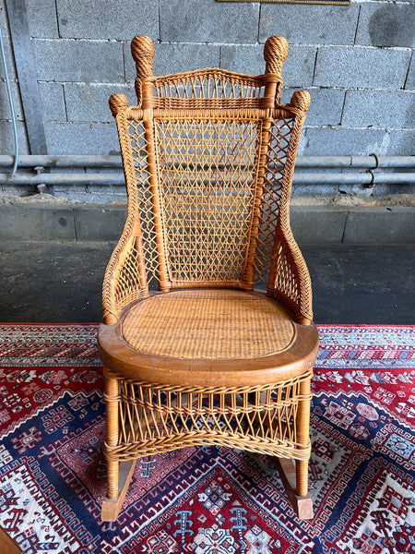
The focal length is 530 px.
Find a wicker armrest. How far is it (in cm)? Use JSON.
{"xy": [285, 242], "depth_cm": 129.8}
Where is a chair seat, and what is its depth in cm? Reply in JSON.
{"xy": [207, 339], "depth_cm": 116.6}
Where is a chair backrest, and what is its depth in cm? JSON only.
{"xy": [207, 171], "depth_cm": 154.6}
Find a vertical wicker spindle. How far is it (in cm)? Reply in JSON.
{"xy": [148, 103], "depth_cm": 135.8}
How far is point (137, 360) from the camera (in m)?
1.075
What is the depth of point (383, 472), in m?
1.289
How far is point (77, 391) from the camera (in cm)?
151.8
